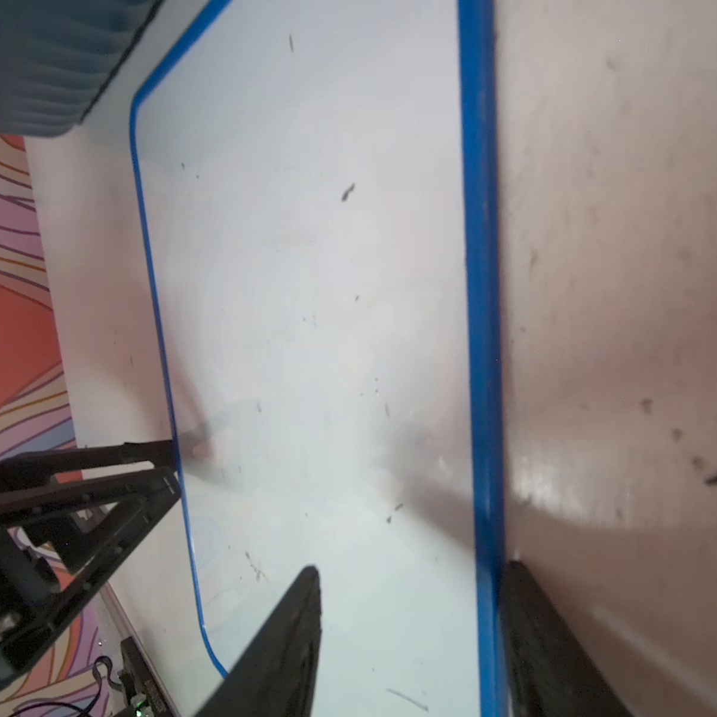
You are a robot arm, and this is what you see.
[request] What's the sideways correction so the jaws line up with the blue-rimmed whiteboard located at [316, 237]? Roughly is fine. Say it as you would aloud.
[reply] Left: three centimetres.
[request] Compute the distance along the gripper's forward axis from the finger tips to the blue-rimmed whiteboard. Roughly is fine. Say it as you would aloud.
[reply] Seven centimetres.
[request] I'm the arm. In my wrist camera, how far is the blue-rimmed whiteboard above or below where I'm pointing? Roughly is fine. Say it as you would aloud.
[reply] Up: six centimetres.
